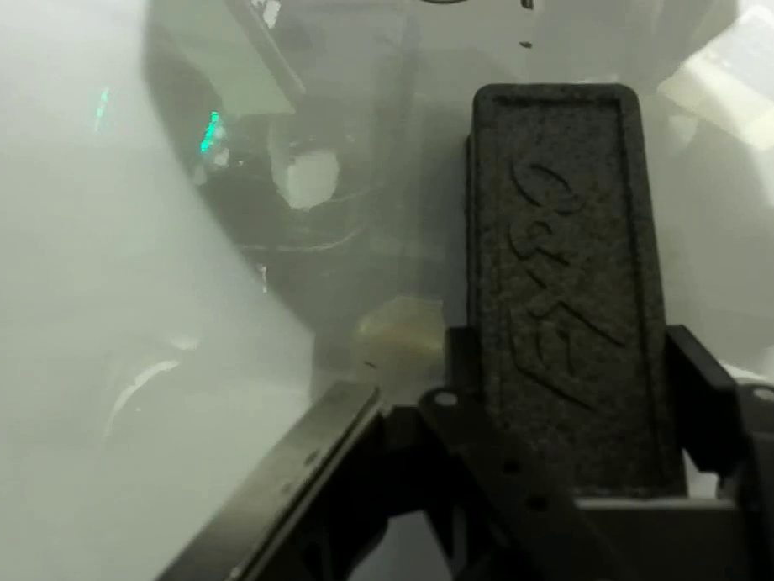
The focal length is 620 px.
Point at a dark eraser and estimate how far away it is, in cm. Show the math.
Position in the image: (566, 316)
Edges: (468, 302), (659, 280)
Apparent span = sqrt((659 - 468)^2 + (302 - 280)^2) = 192 px
Real span ≈ 4.8 cm
Depth = focal length * real span / apparent span = 620 * 4.8 / 192 = 15.5 cm
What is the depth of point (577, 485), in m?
0.136
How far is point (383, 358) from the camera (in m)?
0.174
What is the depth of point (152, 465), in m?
0.169
